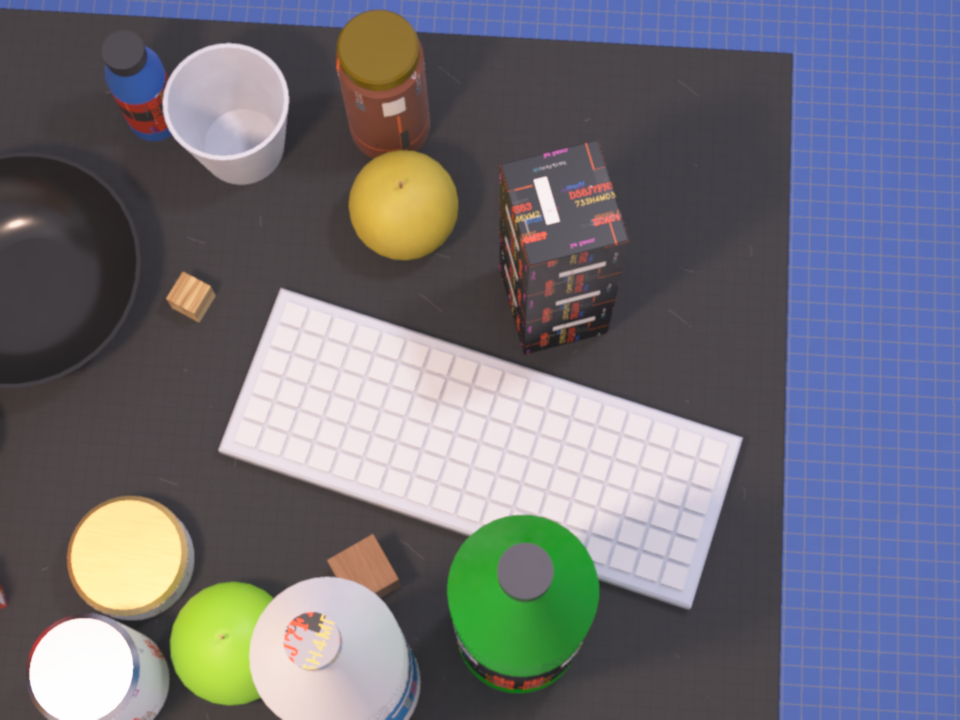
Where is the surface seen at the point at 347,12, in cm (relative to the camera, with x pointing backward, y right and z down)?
(-235.9, -18.6, -48.7)

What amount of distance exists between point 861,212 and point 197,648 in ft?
4.606

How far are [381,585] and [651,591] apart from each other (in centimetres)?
19.1

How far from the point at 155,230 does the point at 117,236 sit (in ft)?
0.123

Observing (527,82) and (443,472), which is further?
(527,82)

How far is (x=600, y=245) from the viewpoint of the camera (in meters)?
1.051

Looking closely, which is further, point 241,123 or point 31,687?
point 241,123

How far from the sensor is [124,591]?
1.175m

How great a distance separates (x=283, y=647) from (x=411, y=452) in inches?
12.40

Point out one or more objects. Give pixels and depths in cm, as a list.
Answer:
- jar [383,83]: 115.6 cm
- cup [229,111]: 130.1 cm

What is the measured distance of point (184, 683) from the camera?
1.148m

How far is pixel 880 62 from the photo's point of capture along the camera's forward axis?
2.332m

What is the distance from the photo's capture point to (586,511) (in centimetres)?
120.5

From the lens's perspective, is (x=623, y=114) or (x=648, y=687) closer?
(x=648, y=687)

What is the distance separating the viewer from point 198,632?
112.8cm

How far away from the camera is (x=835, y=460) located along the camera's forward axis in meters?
2.188

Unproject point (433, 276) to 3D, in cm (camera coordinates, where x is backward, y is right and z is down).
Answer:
(-126.9, -3.5, -6.3)

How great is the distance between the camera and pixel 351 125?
4.124 ft
